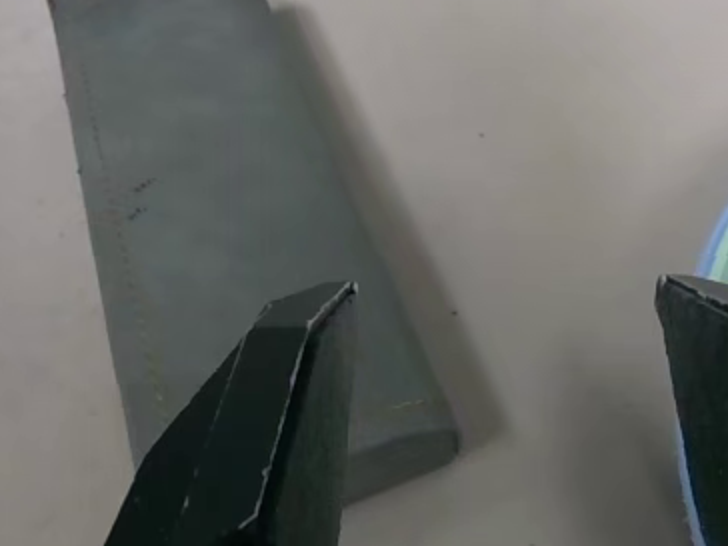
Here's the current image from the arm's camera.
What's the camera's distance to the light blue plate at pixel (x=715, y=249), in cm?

11.4cm

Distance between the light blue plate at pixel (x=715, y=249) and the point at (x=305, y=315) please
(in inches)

2.8in

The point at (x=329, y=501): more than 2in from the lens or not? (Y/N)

Y

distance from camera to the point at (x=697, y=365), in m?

0.079m

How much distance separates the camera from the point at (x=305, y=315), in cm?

7.4cm

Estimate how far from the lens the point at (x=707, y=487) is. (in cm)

7.7cm

